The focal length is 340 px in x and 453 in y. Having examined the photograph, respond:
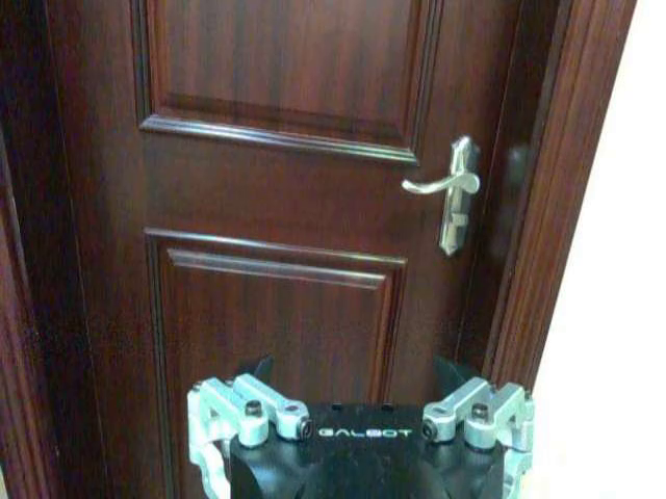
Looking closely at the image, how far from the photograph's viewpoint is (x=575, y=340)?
48.6 centimetres

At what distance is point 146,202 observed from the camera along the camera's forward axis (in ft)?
1.737

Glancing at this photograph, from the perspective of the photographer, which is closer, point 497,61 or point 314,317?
point 497,61

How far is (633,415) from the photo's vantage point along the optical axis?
0.512m

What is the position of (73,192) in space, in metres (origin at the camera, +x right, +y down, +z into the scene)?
(-0.405, -0.070, 0.519)

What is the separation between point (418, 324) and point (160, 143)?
1.525 feet

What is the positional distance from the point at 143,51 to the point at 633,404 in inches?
32.06

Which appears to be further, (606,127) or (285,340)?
(285,340)

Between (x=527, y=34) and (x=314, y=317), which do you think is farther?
(x=314, y=317)

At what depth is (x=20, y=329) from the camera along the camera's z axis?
46.2 cm

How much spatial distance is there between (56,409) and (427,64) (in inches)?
27.05

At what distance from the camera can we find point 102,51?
47.0cm

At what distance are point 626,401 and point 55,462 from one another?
35.02 inches

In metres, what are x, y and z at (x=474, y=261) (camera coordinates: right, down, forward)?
(0.219, 0.009, 0.541)

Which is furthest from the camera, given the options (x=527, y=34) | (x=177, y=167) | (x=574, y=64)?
(x=177, y=167)

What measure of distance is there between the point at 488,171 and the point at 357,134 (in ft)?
0.664

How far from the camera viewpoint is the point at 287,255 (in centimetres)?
55.3

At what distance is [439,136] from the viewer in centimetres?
50.5

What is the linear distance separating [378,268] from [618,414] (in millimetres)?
399

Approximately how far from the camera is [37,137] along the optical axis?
17.89 inches

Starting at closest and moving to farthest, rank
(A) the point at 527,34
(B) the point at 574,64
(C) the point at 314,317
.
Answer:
(B) the point at 574,64, (A) the point at 527,34, (C) the point at 314,317

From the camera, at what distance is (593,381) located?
501 millimetres

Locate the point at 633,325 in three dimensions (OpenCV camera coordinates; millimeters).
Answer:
(419, 77, 477)
